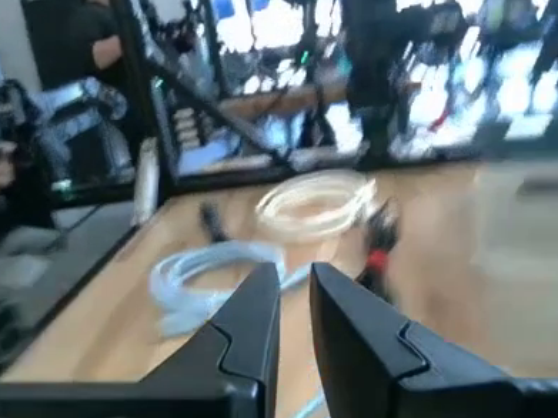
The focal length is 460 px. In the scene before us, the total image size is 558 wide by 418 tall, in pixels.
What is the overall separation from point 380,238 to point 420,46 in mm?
236

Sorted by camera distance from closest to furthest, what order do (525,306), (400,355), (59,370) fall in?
1. (400,355)
2. (525,306)
3. (59,370)

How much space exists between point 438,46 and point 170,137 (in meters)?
0.45

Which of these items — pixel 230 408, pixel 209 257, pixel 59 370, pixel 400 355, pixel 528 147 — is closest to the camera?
pixel 230 408

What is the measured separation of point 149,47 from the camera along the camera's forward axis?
737mm

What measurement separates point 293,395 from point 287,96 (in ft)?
5.71

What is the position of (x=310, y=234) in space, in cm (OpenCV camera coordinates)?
(3.7, 3.1, 57.0)

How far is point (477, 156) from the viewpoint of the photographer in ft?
2.40

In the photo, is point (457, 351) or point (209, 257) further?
point (209, 257)

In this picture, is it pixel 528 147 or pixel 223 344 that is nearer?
pixel 223 344

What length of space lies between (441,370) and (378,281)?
1.263 feet

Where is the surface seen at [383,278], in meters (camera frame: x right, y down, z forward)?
(0.099, 0.067, 0.448)

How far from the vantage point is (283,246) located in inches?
22.06

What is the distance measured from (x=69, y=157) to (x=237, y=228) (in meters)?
0.45

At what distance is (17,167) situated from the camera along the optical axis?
0.80 meters

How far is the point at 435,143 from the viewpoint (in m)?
0.77

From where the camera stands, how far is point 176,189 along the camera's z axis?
2.659 ft

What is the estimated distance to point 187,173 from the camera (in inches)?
33.92

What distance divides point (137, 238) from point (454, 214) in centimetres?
42.5

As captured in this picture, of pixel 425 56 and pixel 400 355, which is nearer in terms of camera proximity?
pixel 400 355

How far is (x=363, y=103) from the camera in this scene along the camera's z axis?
71.5cm

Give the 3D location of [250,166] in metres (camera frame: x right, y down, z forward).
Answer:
(-0.053, -0.077, 0.842)

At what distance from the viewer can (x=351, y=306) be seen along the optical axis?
0.281ft
